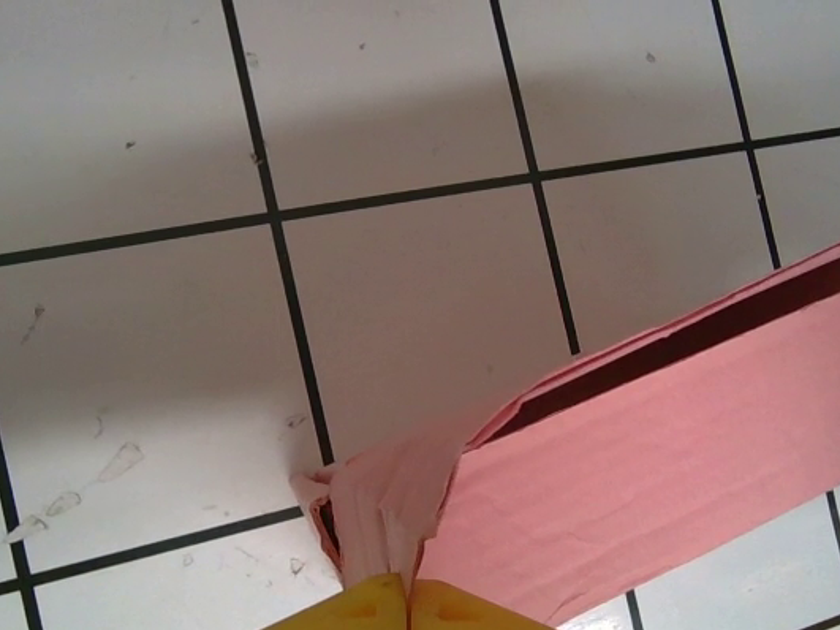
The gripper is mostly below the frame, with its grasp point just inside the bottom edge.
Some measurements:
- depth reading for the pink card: 11 centimetres
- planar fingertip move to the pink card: Right by 3 centimetres and up by 0 centimetres
